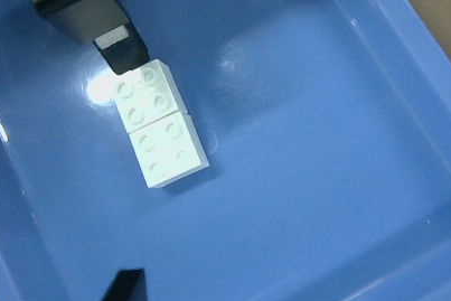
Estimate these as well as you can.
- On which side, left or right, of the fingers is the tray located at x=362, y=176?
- Right
